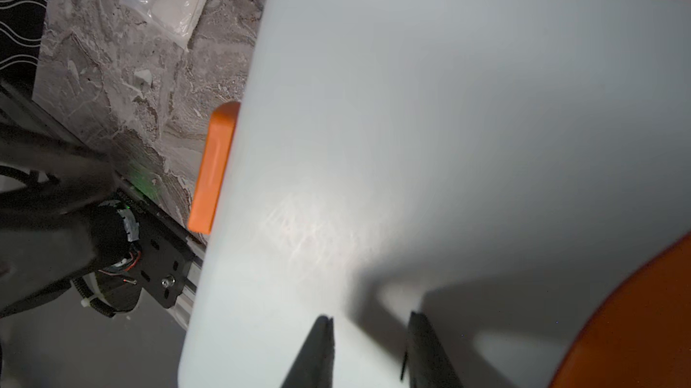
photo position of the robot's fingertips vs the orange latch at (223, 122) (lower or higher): lower
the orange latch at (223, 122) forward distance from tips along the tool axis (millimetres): 59
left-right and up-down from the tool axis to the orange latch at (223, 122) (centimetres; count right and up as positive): (-6.2, 3.9)
